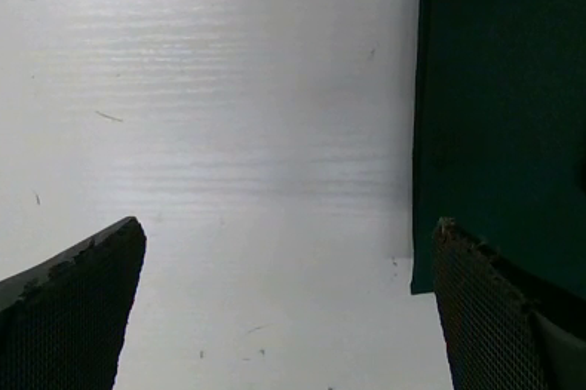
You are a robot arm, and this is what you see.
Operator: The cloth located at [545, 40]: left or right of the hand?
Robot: For the cloth located at [545, 40], it's right.
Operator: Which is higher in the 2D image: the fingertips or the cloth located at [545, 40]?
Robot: In the 2D image, the cloth located at [545, 40] appears higher than the fingertips.
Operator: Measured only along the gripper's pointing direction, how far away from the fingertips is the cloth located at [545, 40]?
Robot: Looks like 4.0 inches.
